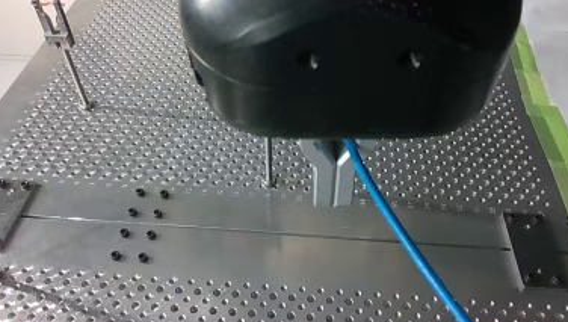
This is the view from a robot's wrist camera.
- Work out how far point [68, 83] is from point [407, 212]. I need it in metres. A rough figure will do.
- 0.54 meters.
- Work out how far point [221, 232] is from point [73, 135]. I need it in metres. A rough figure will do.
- 0.27 meters.
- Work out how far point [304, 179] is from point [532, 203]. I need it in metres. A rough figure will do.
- 0.29 meters.
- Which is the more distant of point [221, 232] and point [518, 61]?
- Point [518, 61].
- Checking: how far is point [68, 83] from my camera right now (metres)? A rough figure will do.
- 0.73 meters.
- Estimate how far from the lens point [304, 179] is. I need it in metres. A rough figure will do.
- 0.60 meters.
